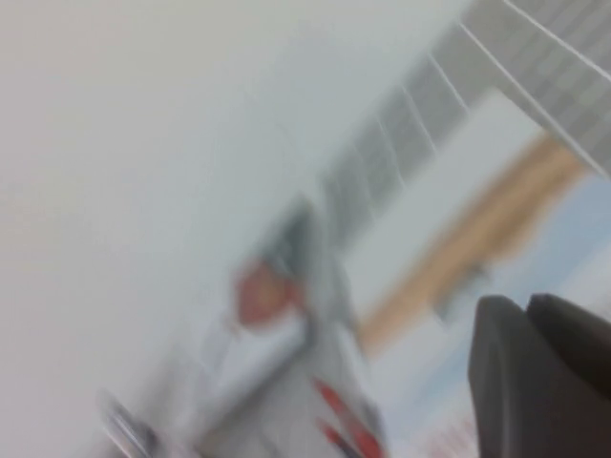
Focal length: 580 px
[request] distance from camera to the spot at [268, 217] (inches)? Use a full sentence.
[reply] In this image, the depth of the spot at [268, 217] is roughly 32.3 inches.
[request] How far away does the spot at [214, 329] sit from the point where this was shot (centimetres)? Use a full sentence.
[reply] The depth of the spot at [214, 329] is 75.6 centimetres.
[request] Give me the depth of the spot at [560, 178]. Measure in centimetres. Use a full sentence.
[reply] From the lens, the spot at [560, 178] is about 36.9 centimetres away.
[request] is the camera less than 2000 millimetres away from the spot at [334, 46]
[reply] yes
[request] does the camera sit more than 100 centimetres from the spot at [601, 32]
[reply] no
